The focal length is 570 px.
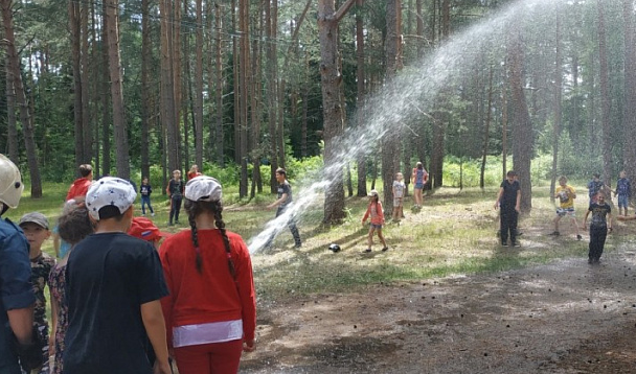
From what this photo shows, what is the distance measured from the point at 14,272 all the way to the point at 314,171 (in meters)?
22.9

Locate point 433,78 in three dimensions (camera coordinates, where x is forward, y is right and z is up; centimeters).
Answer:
(2269, 460, 431)

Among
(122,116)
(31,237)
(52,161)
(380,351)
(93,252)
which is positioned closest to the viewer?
(93,252)

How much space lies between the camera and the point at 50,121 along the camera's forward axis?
173 ft

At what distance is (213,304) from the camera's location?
345 centimetres

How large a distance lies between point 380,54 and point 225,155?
2012 centimetres

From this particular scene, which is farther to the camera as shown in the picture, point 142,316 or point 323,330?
point 323,330

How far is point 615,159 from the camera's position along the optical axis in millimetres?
38392

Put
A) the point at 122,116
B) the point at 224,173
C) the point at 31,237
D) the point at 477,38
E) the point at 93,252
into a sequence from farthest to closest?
the point at 224,173, the point at 477,38, the point at 122,116, the point at 31,237, the point at 93,252

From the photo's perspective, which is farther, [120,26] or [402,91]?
[120,26]

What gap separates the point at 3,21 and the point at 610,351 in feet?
90.5

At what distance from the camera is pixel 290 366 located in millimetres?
6341

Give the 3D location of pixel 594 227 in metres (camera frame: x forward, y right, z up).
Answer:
(11.90, 5.79, -0.84)

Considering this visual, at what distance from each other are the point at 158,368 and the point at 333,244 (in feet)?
35.2

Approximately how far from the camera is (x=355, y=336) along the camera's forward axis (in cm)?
735

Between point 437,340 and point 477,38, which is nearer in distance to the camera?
point 437,340

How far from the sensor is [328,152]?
54.5 feet

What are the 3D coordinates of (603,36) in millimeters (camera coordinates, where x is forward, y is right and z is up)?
(23780, 11956, 6338)

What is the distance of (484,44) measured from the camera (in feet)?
94.2

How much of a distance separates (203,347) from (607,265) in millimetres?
10690

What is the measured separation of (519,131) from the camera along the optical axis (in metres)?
19.5

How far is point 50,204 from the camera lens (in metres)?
27.6

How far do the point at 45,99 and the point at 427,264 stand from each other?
159 feet
